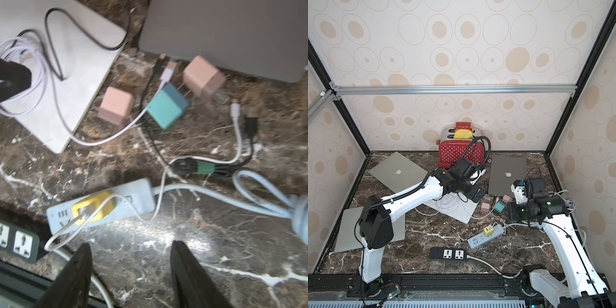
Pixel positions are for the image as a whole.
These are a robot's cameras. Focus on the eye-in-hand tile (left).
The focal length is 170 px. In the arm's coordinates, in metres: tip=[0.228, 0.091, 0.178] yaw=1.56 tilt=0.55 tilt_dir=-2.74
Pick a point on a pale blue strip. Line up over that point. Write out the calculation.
Pale blue strip: at (134, 196)
Where the gripper would land: (159, 195)
Error right in the picture ≈ -0.033 m
Error up in the picture ≈ -0.002 m
Picture right, in the arm's axes = (cos(yaw), sin(yaw)) = (cos(1.56), sin(1.56)) = (0.011, 1.000)
Picture up, in the arm's axes = (-sin(yaw), cos(yaw)) = (-1.000, 0.011)
Move = error right * picture right + error up * picture up = -0.033 * (0.011, 1.000) + (-0.002) * (-1.000, 0.011) = (0.002, -0.033) m
New position = tip + move = (0.228, 0.091) + (0.002, -0.033) = (0.230, 0.058) m
Length of the move = sqrt(0.002^2 + (-0.033)^2) = 0.033 m
Already lined up (within 0.02 m)? 0.033 >= 0.02, so no
